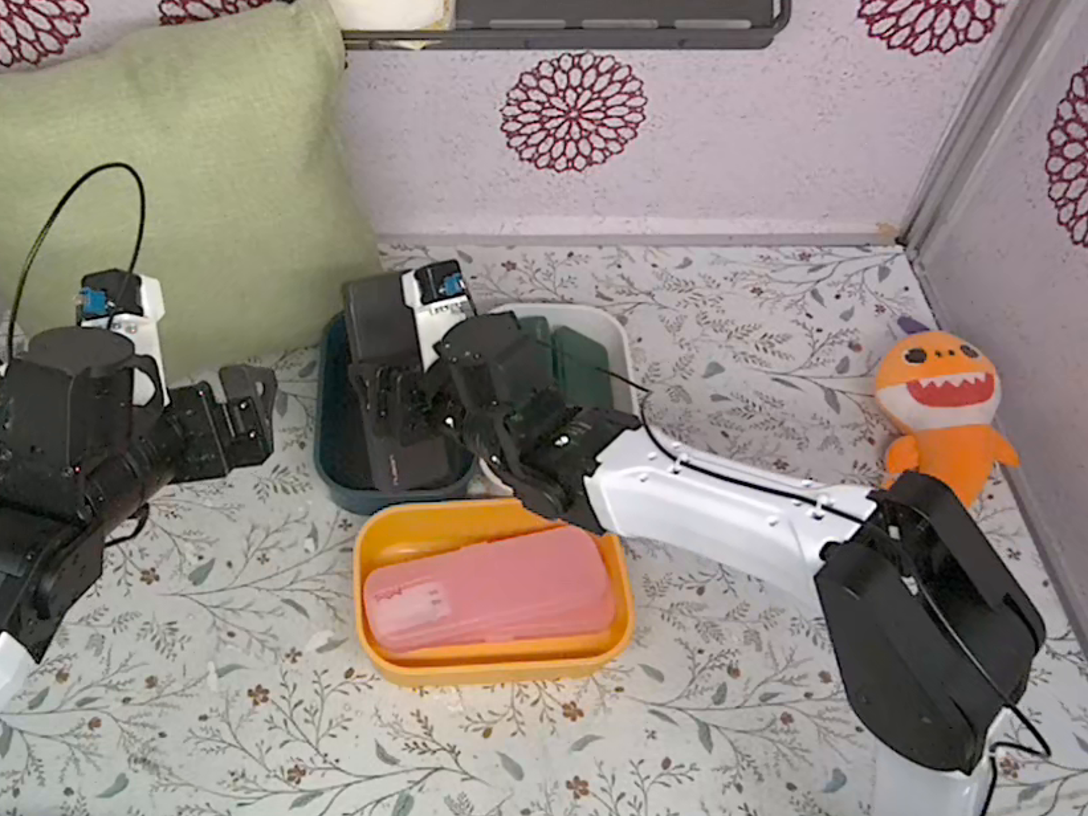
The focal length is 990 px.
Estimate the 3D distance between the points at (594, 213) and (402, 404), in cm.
58.0
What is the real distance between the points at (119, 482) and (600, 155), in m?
0.807
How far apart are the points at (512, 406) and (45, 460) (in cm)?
31.4
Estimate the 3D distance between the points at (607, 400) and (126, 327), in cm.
58.3
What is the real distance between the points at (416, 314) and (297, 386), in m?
0.339
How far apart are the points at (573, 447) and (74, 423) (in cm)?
32.8
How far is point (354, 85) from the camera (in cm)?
112.8
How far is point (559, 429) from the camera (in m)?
0.701
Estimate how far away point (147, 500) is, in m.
0.602
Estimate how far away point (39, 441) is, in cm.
52.2
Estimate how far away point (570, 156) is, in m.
1.206
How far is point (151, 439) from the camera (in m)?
0.616
